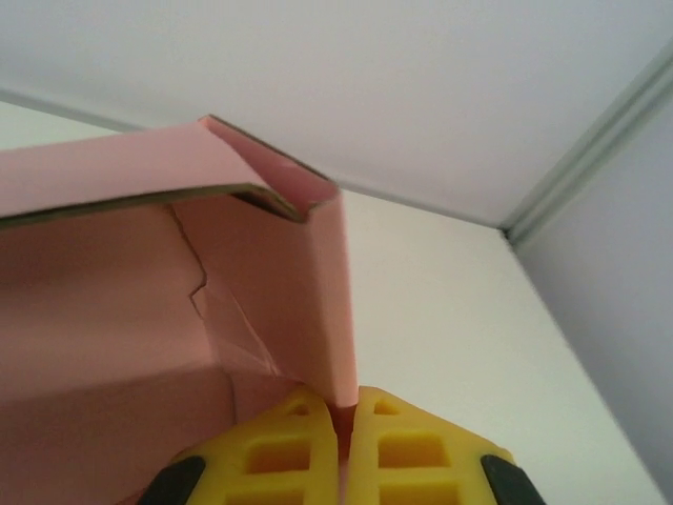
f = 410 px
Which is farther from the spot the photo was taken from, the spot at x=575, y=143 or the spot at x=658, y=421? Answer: spot at x=575, y=143
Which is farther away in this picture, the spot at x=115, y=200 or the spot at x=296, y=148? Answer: spot at x=296, y=148
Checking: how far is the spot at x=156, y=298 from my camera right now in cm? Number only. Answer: 11.6
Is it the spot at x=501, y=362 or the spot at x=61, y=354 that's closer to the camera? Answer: spot at x=61, y=354
